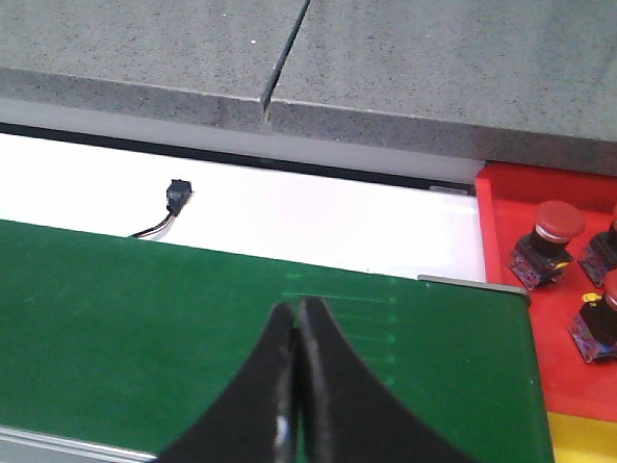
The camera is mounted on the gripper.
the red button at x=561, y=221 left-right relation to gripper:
right
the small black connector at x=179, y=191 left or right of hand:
left
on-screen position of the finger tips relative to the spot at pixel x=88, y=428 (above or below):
above
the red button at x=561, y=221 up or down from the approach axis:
down
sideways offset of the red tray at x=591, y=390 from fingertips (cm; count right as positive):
22
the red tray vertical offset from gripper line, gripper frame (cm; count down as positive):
20
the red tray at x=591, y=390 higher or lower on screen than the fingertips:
lower
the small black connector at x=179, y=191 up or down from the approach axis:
down
